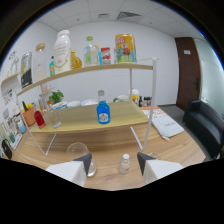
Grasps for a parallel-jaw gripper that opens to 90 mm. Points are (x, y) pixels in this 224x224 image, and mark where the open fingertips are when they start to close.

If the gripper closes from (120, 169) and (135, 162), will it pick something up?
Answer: No

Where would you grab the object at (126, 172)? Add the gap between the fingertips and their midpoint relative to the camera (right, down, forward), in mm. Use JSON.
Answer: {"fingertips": [[118, 164], [131, 160]], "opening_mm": 45, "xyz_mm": [40, 151, 232]}

